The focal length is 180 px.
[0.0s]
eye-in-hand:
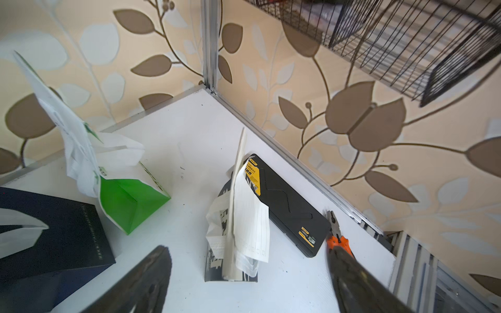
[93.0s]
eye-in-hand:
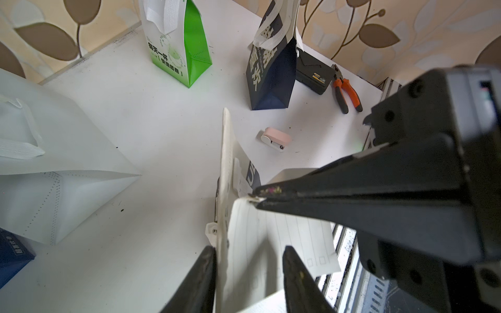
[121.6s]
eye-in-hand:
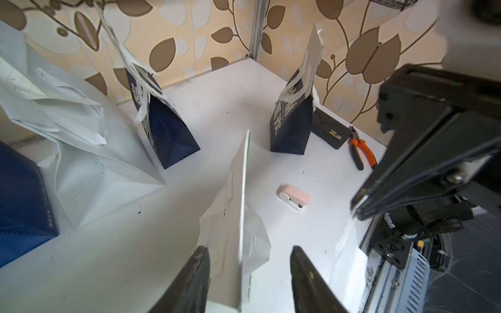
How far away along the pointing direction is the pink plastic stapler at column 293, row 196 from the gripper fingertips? 252 mm
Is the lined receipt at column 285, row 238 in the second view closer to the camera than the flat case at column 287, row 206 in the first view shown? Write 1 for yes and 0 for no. 1
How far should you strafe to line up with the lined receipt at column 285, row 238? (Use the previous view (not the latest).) right: 25 mm
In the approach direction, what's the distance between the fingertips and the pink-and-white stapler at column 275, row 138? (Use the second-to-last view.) 299 mm
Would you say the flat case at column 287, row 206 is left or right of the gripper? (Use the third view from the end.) right
